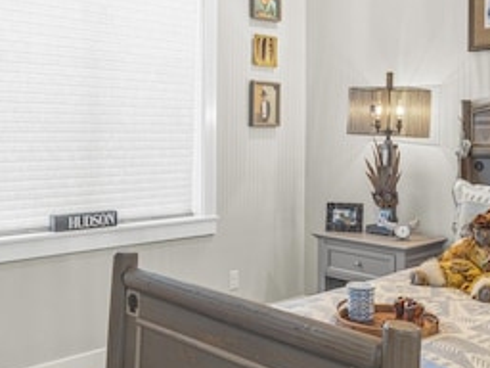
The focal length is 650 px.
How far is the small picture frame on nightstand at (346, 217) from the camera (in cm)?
387.5
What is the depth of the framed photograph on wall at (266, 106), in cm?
414.8
